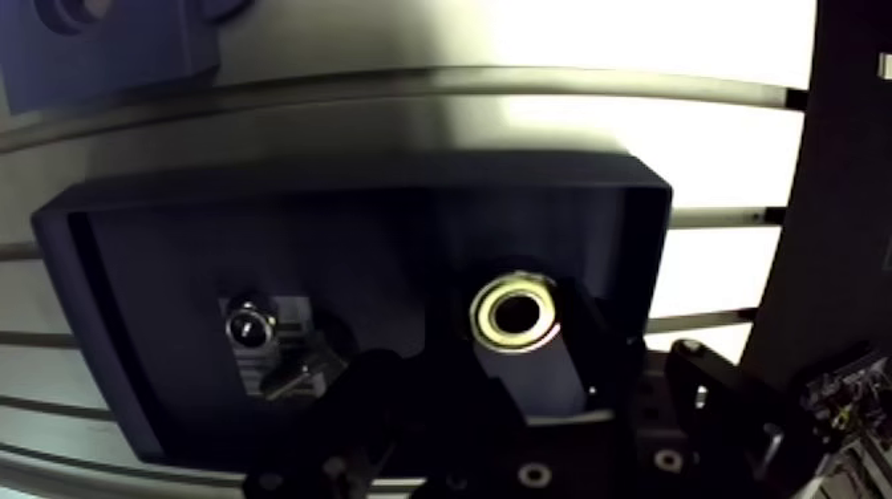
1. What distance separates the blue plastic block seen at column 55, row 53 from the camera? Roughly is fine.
116 millimetres.
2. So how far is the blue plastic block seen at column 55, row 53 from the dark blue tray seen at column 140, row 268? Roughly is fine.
90 millimetres.
